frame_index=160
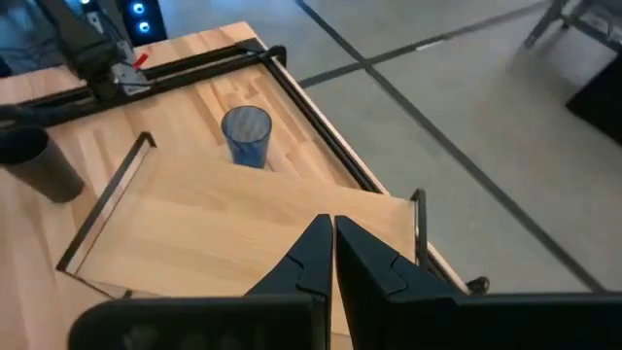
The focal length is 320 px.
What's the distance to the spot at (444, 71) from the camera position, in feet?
roughly 7.7 feet
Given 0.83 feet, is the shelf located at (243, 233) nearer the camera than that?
no
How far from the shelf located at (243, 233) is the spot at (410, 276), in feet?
roughly 1.2 feet
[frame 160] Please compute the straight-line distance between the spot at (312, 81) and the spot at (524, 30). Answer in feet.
roughly 6.9 feet
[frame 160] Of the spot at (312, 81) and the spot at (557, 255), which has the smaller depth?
the spot at (557, 255)
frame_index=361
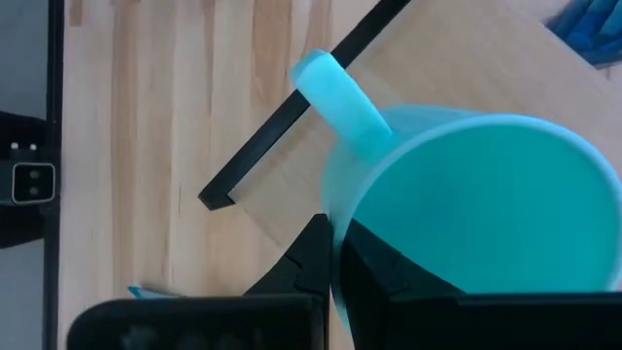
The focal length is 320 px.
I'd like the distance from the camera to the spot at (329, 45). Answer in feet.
roughly 1.1 feet
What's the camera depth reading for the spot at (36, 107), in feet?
roughly 1.2 feet
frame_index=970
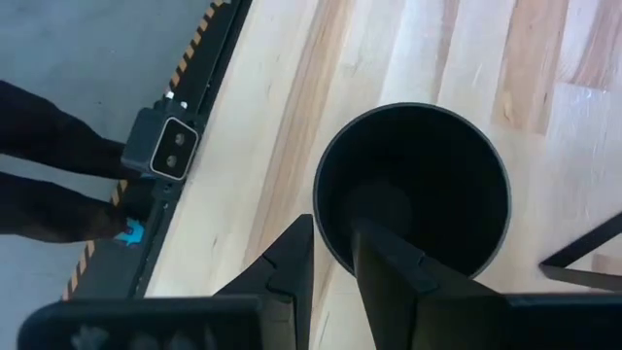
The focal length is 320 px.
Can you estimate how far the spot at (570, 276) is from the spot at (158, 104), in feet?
roughly 1.1 feet
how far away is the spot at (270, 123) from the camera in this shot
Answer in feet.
roughly 0.9 feet
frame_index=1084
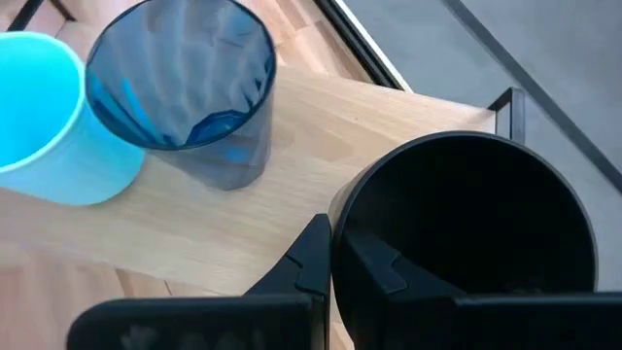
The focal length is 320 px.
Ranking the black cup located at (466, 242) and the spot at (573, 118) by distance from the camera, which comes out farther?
the spot at (573, 118)
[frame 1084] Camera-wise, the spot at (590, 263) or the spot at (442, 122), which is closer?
the spot at (590, 263)
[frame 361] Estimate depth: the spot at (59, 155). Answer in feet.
roughly 1.2 feet
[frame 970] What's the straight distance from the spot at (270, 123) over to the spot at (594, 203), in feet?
roughly 0.9 feet
